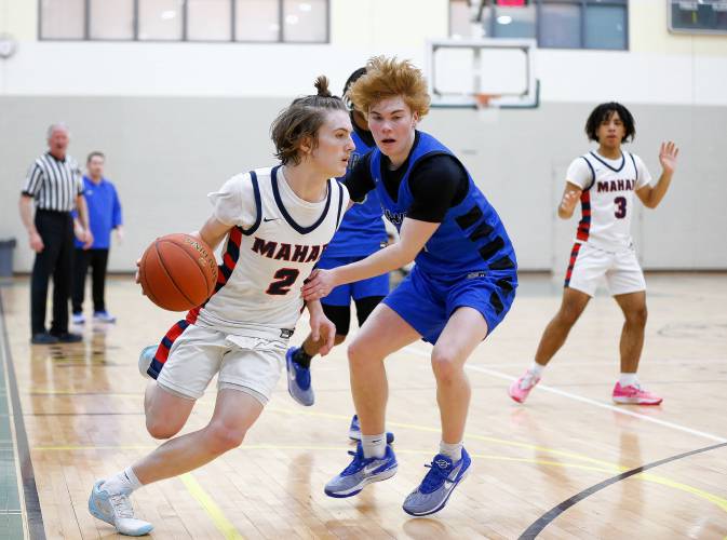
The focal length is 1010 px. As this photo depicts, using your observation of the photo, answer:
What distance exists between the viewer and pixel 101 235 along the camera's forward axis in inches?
446

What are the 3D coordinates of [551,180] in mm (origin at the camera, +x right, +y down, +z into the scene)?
(3813, -1808, 20469)

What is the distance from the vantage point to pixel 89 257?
1139 centimetres

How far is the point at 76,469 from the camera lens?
14.8 ft

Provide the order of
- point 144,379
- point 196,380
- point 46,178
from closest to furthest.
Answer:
point 196,380
point 144,379
point 46,178

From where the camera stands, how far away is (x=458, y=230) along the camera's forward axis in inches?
155

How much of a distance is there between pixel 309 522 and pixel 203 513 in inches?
16.8

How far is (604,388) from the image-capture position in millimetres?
7059

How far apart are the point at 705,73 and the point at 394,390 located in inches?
634

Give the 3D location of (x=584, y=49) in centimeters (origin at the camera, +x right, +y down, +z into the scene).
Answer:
(443, -442, 2019)

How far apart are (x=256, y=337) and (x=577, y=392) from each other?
12.3ft

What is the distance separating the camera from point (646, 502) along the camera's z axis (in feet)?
13.2

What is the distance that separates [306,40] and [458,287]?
643 inches

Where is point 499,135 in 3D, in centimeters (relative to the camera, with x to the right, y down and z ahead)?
(274, -271, 2033)

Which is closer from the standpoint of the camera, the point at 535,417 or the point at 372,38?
the point at 535,417

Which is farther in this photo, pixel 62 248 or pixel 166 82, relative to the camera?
pixel 166 82

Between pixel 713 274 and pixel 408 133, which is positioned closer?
pixel 408 133

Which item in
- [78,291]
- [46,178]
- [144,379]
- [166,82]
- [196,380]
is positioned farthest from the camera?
[166,82]

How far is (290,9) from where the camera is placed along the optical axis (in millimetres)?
19484

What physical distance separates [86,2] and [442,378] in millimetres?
17020

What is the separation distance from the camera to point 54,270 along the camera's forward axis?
30.7 ft

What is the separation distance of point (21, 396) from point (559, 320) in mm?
3487

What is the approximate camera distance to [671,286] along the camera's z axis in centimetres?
1738
